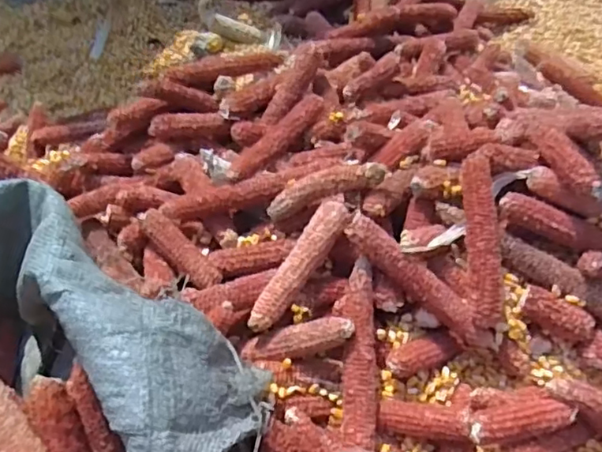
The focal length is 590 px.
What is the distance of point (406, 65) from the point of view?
88.5 centimetres

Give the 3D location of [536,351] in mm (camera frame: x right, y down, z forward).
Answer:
(217, 116, 546)

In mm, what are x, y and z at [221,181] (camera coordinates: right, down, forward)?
(-85, -48, 631)

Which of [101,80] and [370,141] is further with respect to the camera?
[101,80]

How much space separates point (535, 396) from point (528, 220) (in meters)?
0.16

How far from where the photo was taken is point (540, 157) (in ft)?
1.86

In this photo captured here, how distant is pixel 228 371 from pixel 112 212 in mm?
263

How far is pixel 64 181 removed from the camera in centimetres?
69.3

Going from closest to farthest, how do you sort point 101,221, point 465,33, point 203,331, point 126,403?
point 126,403 < point 203,331 < point 101,221 < point 465,33

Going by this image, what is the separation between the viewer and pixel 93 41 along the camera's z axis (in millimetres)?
1067

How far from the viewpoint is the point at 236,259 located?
24.05 inches

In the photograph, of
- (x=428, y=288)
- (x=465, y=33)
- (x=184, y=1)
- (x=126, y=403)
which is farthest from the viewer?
(x=184, y=1)

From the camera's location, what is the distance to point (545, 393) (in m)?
0.52

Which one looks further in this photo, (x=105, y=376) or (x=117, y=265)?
(x=117, y=265)

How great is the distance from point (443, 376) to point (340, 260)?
14.7cm

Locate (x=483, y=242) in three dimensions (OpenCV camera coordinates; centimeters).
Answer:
(16.1, 1.5, 52.1)

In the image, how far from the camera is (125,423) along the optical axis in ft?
1.29

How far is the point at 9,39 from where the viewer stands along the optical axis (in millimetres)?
1056

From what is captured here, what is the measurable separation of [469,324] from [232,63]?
1.577 feet

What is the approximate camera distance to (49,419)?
459mm

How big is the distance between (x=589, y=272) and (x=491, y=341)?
4.12 inches

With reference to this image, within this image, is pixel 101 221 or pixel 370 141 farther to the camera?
pixel 101 221

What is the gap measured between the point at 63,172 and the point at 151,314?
1.043ft
